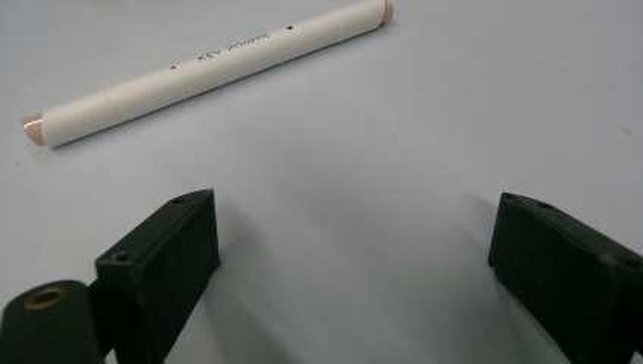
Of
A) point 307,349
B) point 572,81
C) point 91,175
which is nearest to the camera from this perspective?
point 307,349

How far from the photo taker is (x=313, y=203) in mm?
110

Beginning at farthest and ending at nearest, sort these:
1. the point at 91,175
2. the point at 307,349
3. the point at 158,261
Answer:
1. the point at 91,175
2. the point at 307,349
3. the point at 158,261

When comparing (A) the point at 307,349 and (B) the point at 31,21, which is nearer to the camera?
(A) the point at 307,349

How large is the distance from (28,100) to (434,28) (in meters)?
0.173

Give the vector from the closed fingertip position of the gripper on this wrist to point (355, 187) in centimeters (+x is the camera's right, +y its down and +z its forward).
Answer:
(0.3, -0.5, 0.1)

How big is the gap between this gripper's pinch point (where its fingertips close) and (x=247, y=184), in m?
0.034

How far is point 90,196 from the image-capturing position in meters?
0.110

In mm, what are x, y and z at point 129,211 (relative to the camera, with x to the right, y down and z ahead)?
(-63, 10, 108)

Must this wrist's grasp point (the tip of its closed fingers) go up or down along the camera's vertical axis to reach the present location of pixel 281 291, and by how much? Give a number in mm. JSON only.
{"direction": "down", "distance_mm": 26}

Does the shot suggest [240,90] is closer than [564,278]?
No

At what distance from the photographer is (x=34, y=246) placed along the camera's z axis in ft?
0.335

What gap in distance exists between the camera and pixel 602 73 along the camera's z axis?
0.455 ft

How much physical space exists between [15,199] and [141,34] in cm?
8.4

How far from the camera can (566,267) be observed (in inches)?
2.53

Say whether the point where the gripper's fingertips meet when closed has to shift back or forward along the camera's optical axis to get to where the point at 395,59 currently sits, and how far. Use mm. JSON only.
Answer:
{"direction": "forward", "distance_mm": 28}

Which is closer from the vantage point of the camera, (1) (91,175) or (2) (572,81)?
(1) (91,175)

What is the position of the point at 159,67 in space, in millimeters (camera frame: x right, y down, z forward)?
(-68, -48, 138)

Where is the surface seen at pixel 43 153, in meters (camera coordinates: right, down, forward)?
(-0.100, -0.010, 0.118)

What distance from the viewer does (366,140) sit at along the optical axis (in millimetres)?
122

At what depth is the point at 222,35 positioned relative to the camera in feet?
0.482

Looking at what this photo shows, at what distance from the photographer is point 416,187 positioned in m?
0.113

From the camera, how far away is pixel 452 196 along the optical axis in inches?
4.40

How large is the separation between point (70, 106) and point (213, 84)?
0.160 feet

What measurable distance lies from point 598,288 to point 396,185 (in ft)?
0.206

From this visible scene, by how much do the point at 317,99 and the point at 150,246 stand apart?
0.088 meters

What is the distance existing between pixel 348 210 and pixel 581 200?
80mm
